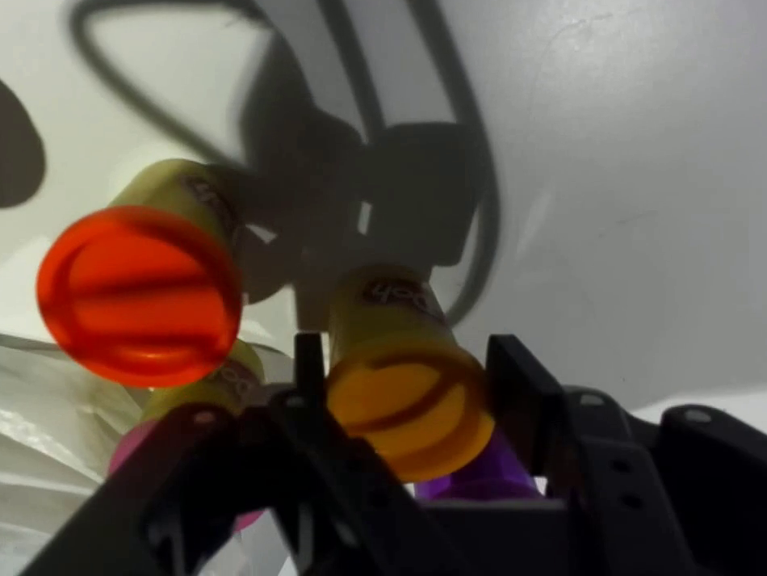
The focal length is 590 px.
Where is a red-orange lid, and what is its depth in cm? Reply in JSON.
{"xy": [139, 294], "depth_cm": 15.0}
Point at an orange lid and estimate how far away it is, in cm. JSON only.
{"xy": [410, 414], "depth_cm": 16.3}
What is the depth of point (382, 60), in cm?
16.8
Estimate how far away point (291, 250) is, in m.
0.202
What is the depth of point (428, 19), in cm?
16.2
